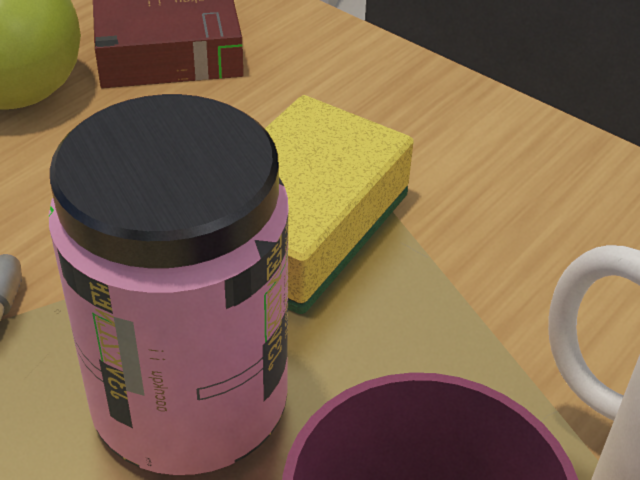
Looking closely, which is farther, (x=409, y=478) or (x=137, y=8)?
(x=137, y=8)

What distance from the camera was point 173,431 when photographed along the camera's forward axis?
342 mm

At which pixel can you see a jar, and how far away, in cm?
(175, 278), 29.4 cm

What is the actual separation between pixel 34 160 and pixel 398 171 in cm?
18.1

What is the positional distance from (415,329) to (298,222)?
0.07 meters

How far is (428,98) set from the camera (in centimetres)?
54.0

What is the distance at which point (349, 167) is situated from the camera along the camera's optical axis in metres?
0.44

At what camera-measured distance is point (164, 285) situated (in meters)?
0.29

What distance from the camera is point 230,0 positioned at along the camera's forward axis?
556 mm

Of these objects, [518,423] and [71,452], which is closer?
[518,423]

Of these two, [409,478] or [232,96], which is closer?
[409,478]

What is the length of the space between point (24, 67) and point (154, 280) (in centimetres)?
23.2

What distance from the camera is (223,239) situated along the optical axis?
29.1cm

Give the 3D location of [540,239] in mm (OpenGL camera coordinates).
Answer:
(102, 0, -463)

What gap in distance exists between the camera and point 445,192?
19.09 inches

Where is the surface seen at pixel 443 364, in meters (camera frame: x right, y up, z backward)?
(0.050, -0.051, -0.408)

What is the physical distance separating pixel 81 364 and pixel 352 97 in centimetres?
24.7

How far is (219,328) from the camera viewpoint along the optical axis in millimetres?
311
